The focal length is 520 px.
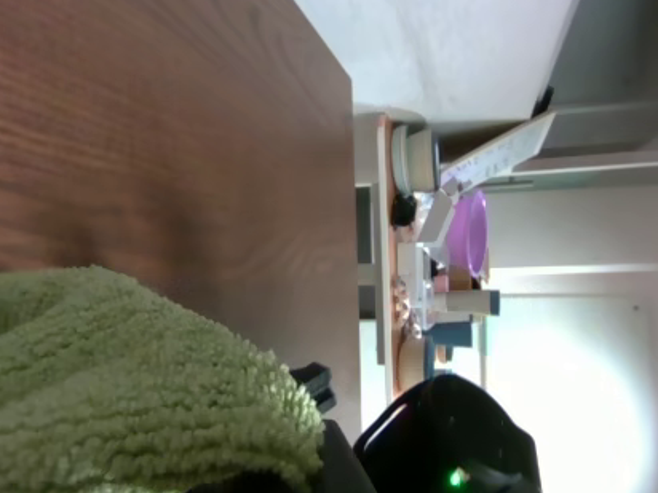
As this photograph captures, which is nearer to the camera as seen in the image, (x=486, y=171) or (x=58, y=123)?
(x=58, y=123)

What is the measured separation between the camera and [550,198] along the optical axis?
319.6cm

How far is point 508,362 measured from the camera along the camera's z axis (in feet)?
11.135

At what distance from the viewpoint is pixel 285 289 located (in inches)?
23.76

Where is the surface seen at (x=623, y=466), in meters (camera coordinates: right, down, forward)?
(1.818, 1.365, 3.259)

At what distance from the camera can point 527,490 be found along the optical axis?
0.758ft

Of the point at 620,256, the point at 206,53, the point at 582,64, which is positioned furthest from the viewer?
the point at 620,256

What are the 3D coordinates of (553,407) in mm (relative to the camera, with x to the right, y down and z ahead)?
(1418, 1024, 3338)

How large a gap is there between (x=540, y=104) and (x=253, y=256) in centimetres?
114.8

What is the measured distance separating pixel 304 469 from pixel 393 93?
1.154 m

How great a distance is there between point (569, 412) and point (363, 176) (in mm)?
2755

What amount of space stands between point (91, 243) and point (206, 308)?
14.5 cm

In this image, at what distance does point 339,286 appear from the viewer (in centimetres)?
85.0

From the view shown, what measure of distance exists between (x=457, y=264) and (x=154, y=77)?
1625 millimetres

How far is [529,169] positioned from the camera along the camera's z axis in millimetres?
2224

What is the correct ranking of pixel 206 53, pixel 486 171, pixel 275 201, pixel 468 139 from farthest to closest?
pixel 486 171 → pixel 468 139 → pixel 275 201 → pixel 206 53

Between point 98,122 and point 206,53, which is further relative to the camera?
point 206,53

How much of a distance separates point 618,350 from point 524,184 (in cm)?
116.8

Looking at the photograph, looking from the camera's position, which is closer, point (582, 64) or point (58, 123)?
point (58, 123)

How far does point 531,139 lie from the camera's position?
1672mm

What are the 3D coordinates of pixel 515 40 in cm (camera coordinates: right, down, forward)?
(32.5, -36.2, 93.9)

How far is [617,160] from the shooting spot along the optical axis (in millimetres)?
2153

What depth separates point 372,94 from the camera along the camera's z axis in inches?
45.50
